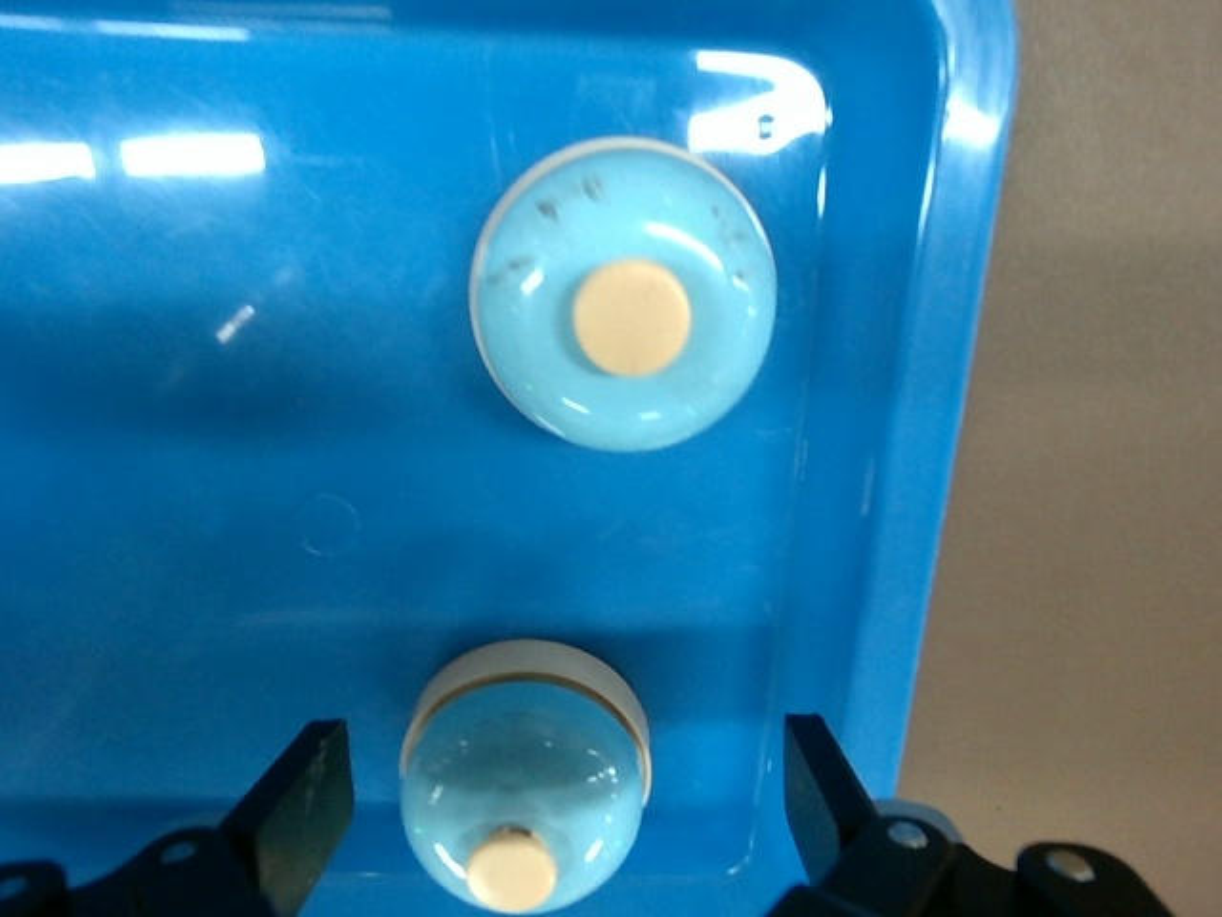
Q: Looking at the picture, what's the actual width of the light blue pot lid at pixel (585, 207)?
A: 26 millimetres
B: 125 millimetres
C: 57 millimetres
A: C
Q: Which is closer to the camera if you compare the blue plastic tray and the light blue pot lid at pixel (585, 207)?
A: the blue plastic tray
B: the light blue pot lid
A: B
